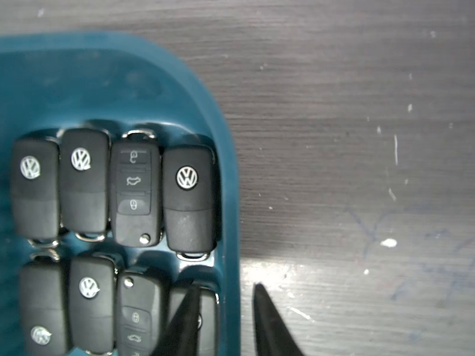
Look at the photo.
To reach the car key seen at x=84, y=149, what x, y, z offset in centimetres should be added to the fingertip position? Axes are the camera's: x right, y up, z forward.
(-8.7, 6.7, 2.0)
